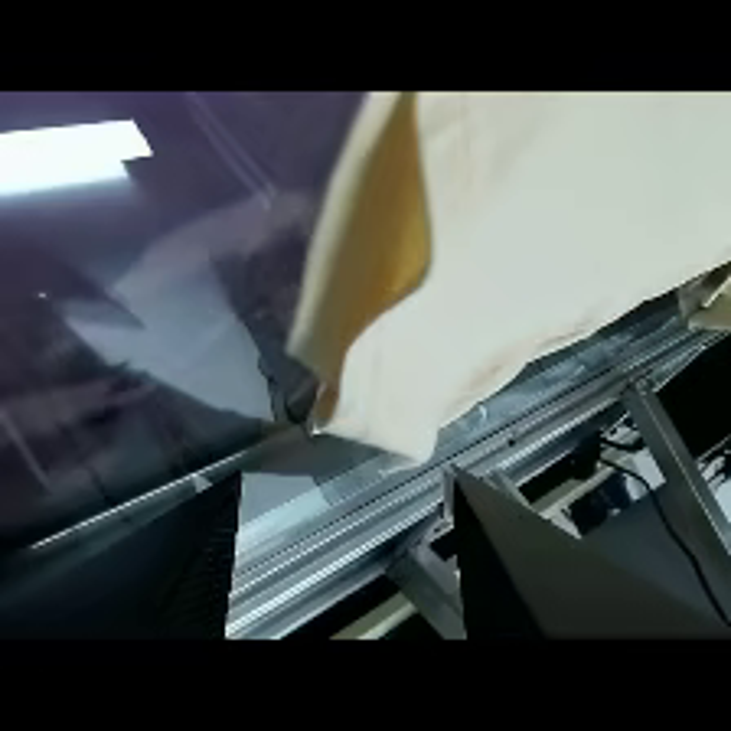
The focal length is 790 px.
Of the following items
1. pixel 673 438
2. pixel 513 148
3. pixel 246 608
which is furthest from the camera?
pixel 673 438

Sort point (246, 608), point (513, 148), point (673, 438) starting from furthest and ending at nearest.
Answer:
point (673, 438) → point (246, 608) → point (513, 148)

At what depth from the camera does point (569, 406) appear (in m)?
0.56

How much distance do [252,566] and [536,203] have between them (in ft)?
0.77

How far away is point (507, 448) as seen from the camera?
20.57 inches

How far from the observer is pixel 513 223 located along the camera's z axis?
0.895ft

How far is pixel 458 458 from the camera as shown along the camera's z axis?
496mm

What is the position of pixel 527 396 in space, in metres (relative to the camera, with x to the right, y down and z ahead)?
(0.127, 0.012, 0.534)

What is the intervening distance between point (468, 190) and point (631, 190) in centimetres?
9.2

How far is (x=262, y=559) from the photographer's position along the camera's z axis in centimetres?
40.7

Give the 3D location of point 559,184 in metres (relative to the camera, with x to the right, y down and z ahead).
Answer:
(0.076, -0.068, 0.273)

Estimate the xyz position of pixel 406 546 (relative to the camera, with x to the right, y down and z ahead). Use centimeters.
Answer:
(4.8, 12.3, 57.1)

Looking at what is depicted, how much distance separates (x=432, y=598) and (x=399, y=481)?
0.460 ft

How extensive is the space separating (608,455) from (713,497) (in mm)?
200

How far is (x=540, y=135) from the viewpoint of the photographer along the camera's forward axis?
25.1cm

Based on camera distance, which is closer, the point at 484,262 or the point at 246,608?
the point at 484,262

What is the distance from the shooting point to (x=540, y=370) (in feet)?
1.77

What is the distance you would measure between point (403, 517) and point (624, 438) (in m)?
0.38

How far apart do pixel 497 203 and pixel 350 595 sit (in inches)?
15.39

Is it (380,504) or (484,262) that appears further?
(380,504)

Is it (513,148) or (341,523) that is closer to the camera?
(513,148)

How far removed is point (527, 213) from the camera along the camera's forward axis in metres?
0.27

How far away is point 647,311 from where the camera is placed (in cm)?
57.8
